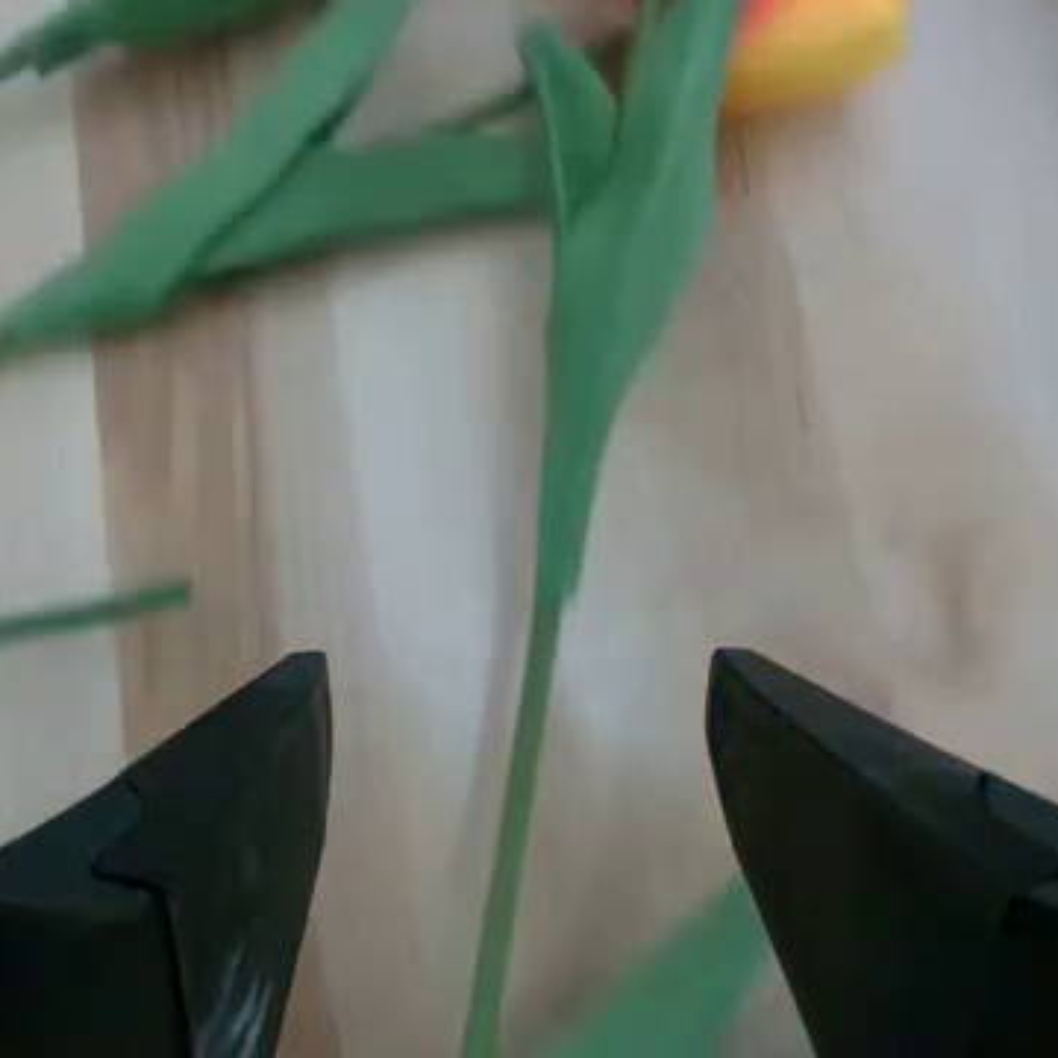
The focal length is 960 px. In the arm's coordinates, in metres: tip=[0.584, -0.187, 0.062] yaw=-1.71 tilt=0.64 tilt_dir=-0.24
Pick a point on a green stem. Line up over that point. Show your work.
Green stem: pixel (545, 630)
Spot straight below the gripper: (479, 728)
Offset right in the image ≈ 0.011 m
Offset up in the image ≈ 0.016 m
Image right, in the arm's axes = (cos(yaw), sin(yaw)) = (cos(-1.71), sin(-1.71)) = (-0.139, -0.990)
Image up, in the arm's axes = (-sin(yaw), cos(yaw)) = (0.990, -0.139)
Move = offset right * image right + offset up * image up = 0.011 * (-0.139, -0.990) + 0.016 * (0.990, -0.139) = (0.014, -0.013) m
Goal = tip + move = (0.584, -0.187) + (0.014, -0.013) = (0.598, -0.200) m
Length of the move = sqrt(0.014^2 + (-0.013)^2) = 0.019 m
Lined up to begin with (within 0.02 m)? 0.019 < 0.02, so yes
